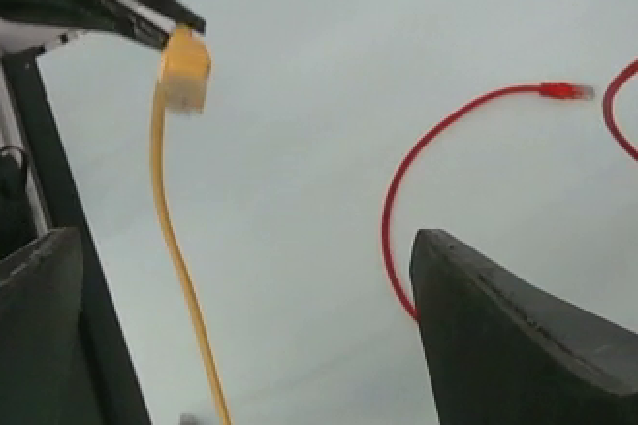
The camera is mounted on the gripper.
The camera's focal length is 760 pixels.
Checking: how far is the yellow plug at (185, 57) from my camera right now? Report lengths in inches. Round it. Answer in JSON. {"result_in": 10}
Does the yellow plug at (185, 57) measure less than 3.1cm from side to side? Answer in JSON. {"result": true}
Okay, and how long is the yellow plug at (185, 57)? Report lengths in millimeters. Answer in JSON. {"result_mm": 28}
